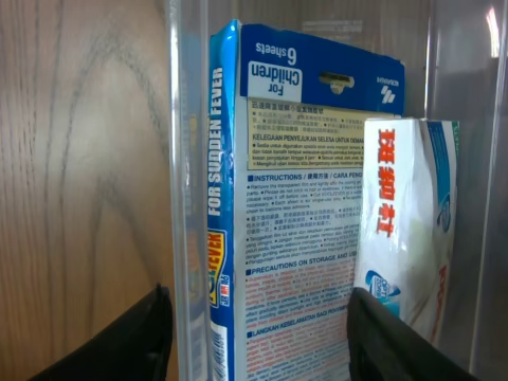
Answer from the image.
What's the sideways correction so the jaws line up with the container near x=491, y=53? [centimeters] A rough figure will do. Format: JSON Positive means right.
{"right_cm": 13}
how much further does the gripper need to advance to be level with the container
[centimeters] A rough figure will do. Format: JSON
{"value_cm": 14}
